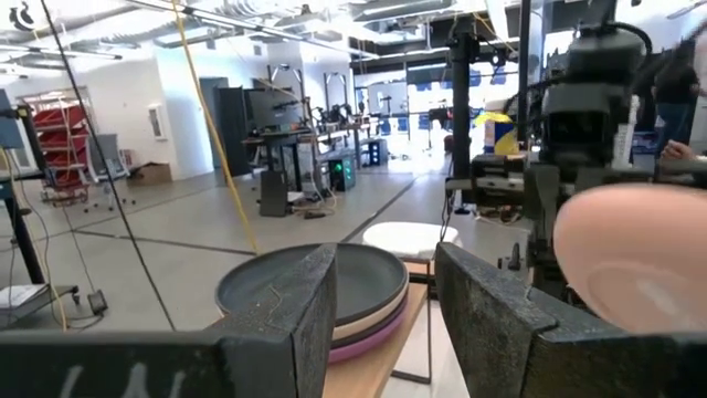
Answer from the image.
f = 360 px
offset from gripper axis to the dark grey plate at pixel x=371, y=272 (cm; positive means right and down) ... 0.6, 15.3
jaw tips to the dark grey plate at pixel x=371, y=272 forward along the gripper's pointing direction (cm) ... 25.1
